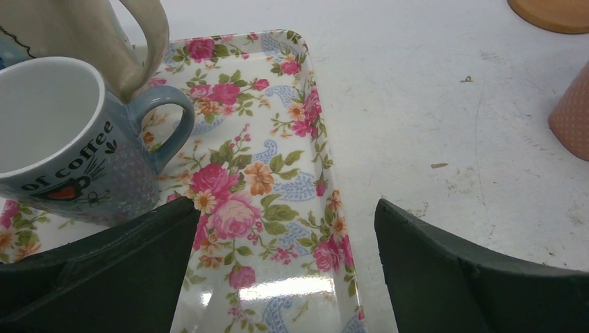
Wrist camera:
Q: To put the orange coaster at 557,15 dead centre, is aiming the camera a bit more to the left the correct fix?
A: No.
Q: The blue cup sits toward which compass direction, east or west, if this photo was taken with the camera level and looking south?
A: East.
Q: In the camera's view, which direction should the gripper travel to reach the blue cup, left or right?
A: Left.
